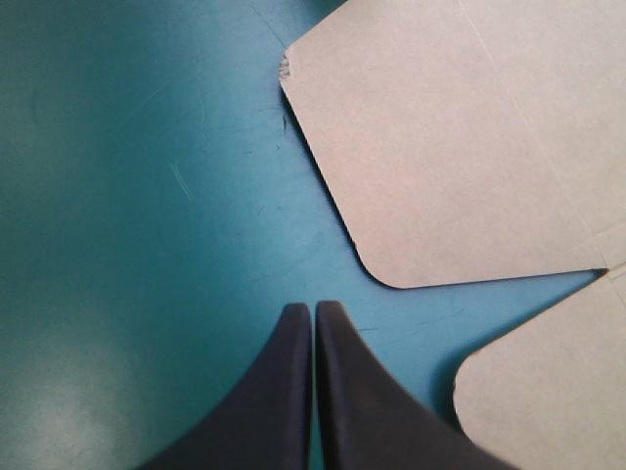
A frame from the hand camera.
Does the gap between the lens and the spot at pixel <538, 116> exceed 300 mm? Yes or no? no
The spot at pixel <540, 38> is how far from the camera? ~242 mm
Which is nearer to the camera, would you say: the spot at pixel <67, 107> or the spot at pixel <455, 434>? the spot at pixel <455, 434>
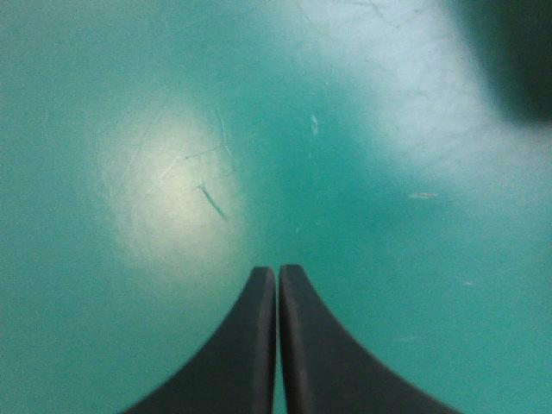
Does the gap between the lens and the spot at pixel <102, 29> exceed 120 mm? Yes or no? yes
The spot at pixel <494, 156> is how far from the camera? ~160 mm
